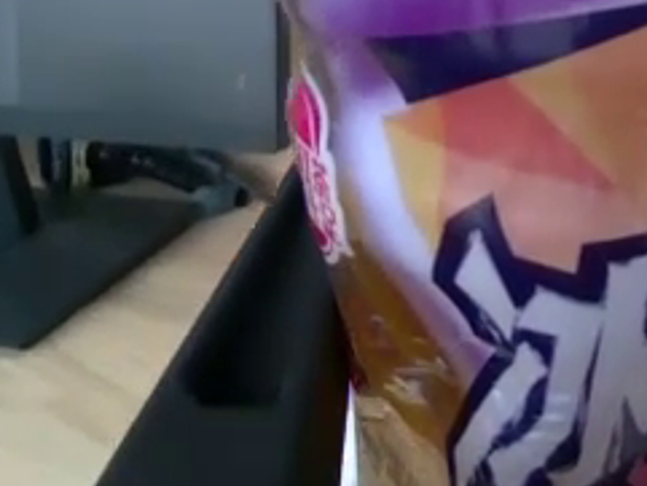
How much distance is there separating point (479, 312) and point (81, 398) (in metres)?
0.43

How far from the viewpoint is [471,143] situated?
2.58 inches

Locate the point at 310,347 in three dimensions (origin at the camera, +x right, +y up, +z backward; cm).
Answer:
(-0.1, -1.0, -9.0)

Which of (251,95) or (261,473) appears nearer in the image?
(261,473)

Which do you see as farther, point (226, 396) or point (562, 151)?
point (226, 396)

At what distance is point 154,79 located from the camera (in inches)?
19.78

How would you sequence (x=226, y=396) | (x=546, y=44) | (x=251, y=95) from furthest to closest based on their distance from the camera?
1. (x=251, y=95)
2. (x=226, y=396)
3. (x=546, y=44)

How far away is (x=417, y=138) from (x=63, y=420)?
0.43 meters

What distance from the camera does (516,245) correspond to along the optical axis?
6.9 cm

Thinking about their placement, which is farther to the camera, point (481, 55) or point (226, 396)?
point (226, 396)

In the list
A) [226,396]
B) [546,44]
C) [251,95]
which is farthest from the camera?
[251,95]

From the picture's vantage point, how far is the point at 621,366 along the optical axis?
74mm

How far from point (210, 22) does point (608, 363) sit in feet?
1.42

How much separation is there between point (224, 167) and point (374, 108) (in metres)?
0.60

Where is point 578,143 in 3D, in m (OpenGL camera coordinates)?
(0.019, 0.007, -0.063)

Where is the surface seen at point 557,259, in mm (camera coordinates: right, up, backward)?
(19, -1, -69)

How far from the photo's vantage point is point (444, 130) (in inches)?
2.60

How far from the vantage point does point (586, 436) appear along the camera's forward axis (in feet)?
0.26

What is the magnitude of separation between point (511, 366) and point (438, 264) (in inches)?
0.46

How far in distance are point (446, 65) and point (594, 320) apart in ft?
0.08

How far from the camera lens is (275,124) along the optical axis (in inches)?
18.42

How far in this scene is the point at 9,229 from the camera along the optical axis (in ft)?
2.08

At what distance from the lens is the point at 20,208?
0.63m
